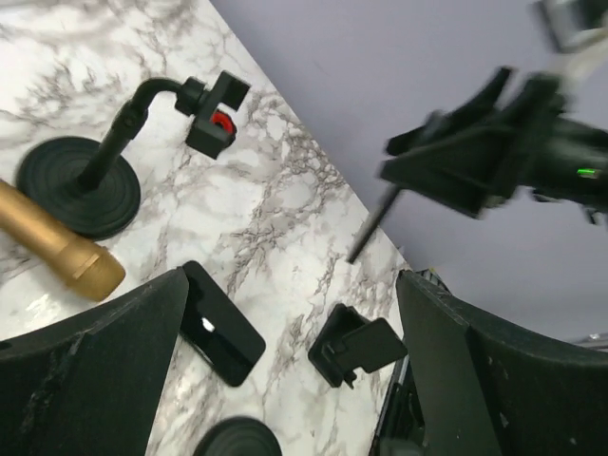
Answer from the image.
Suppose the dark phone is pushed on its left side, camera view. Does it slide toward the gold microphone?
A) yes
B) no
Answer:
B
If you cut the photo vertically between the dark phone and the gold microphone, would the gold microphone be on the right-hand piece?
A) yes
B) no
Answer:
B
